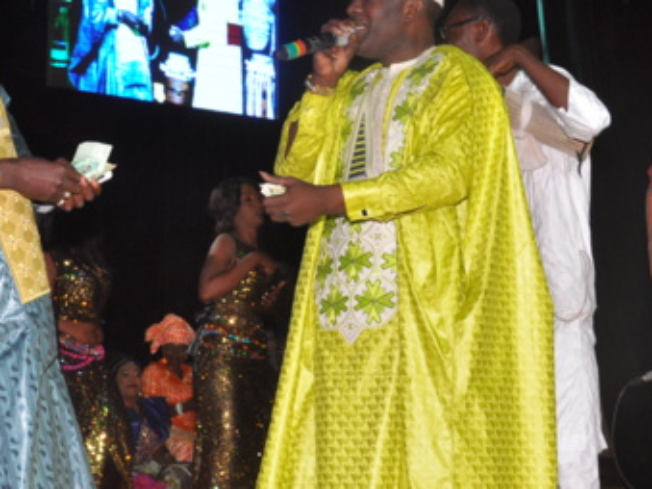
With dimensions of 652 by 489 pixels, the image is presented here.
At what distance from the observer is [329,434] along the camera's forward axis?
3613 millimetres

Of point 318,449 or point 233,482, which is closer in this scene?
point 318,449

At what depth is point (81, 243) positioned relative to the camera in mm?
6296

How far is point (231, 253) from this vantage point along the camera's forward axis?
6.47 metres

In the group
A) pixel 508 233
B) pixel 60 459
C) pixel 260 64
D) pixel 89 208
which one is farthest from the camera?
pixel 260 64

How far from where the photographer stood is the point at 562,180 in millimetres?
4787

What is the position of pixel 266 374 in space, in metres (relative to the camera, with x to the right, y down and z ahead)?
(-0.26, 0.57, 6.63)

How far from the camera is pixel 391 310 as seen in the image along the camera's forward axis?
11.8 feet

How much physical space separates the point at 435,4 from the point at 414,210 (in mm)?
641

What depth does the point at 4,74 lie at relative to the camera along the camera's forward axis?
10425 mm

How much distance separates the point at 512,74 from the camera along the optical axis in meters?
4.92

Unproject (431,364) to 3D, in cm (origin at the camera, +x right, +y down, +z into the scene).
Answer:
(25, 28, 357)

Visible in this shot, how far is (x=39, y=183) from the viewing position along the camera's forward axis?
2994 mm

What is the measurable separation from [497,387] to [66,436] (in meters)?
1.07

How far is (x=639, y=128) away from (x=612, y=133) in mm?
241

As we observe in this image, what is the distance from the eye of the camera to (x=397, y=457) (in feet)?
11.7

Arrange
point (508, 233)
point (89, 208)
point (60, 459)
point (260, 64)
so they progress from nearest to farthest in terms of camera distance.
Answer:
point (60, 459)
point (508, 233)
point (89, 208)
point (260, 64)

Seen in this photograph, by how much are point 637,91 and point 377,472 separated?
249 inches

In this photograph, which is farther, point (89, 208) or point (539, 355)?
point (89, 208)

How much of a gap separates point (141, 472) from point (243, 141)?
4.58m

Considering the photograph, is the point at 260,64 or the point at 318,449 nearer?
the point at 318,449

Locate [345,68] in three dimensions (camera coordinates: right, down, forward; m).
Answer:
(0.05, -0.46, 3.89)

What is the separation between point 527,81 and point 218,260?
2.00 metres
